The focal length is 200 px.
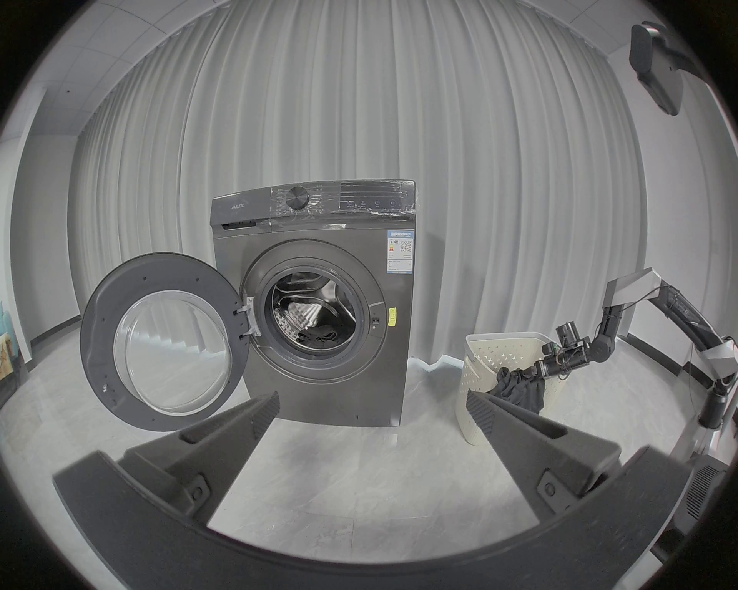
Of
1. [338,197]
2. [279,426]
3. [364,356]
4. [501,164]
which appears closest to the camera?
[338,197]

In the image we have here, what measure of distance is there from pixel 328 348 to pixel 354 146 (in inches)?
35.47

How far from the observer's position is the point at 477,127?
2.349 ft

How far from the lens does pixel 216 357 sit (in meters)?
0.412

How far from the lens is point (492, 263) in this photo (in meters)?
0.887

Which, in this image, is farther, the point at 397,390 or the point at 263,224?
the point at 397,390

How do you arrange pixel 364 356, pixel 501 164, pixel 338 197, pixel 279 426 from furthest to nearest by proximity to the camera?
1. pixel 501 164
2. pixel 279 426
3. pixel 364 356
4. pixel 338 197

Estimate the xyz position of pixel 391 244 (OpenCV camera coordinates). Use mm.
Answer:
(56, -126, 495)

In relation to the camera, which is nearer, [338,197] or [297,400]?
[338,197]

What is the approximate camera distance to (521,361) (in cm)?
70.8

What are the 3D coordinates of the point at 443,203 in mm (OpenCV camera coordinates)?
(341, -415, 834)

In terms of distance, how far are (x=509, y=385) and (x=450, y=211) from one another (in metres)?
0.742

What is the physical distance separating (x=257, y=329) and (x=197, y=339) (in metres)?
0.961

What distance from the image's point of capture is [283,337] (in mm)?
648

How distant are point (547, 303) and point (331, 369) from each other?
123.9 centimetres

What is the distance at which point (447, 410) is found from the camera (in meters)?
0.764

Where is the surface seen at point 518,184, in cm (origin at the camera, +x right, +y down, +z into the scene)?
(74.9, -54.7, 77.1)

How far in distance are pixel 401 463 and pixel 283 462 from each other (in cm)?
40.2

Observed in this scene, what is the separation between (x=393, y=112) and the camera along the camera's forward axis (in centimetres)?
73.1

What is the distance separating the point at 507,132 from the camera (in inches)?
27.35

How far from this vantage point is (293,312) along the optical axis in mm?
882

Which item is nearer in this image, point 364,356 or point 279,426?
point 364,356

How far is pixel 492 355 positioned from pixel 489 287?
0.367m
